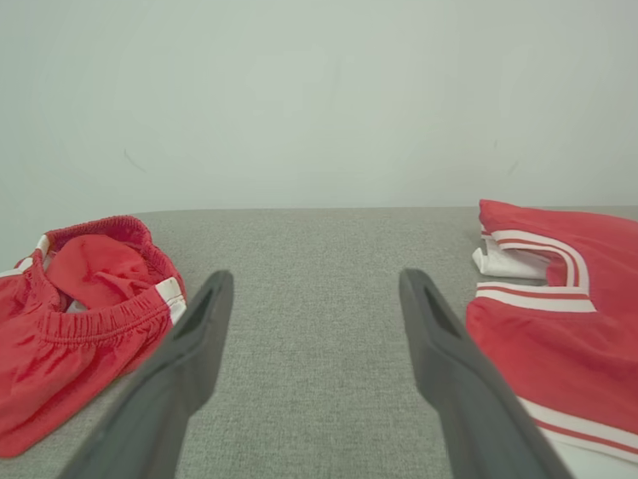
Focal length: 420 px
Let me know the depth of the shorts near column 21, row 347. 24.0 centimeters.
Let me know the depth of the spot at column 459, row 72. 57.9 centimeters.
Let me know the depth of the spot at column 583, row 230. 32.7 centimeters.
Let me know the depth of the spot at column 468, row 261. 35.1 centimeters.
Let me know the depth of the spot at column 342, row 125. 61.0 centimeters.
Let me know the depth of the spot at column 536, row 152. 62.3 centimeters.
